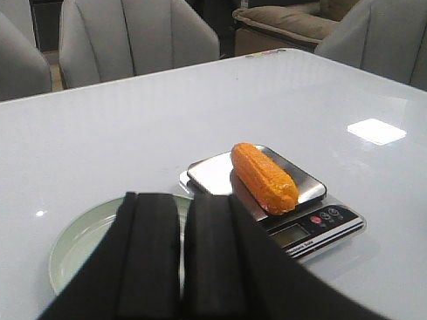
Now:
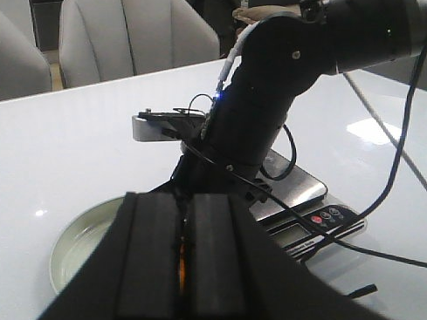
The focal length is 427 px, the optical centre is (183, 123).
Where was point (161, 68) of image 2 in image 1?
[162, 68]
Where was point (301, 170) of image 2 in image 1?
[301, 171]
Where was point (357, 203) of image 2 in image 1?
[356, 204]
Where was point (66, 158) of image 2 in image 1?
[66, 158]
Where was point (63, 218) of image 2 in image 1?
[63, 218]
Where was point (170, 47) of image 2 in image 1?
[170, 48]
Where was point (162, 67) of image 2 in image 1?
[162, 68]
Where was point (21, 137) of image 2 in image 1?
[21, 137]
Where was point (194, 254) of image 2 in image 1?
on the gripper
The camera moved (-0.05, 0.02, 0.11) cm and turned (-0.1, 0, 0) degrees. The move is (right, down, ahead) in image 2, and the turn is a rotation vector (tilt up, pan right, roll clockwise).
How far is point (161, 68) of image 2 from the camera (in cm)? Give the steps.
Same point in image 1: (162, 68)
Lens distortion: small
With the camera's turn undone = (162, 68) rotated by (0.1, 0, 0) degrees = (162, 67)
Disparity in x = 162 − 161 = 1 px, too small to triangulate
Estimated depth ≈ 132.8 cm
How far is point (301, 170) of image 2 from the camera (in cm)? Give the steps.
Same point in image 1: (301, 171)
Lens distortion: small
With the camera's turn undone = (301, 171) rotated by (0.1, 0, 0) degrees = (301, 170)
Disparity in x = 301 − 301 = 0 px, too small to triangulate
Estimated depth ≈ 56.6 cm
